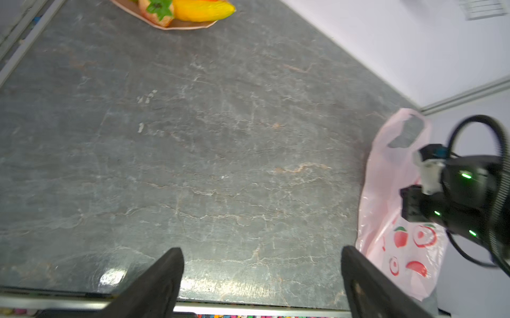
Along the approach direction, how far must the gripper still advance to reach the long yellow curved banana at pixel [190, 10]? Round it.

The long yellow curved banana at pixel [190, 10] is 33 cm ahead.

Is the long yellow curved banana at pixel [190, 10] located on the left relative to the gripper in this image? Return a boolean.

True

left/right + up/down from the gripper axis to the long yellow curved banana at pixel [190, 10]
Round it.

The in-plane displacement from the gripper axis to the long yellow curved banana at pixel [190, 10] amounts to 12 cm left and 16 cm up.

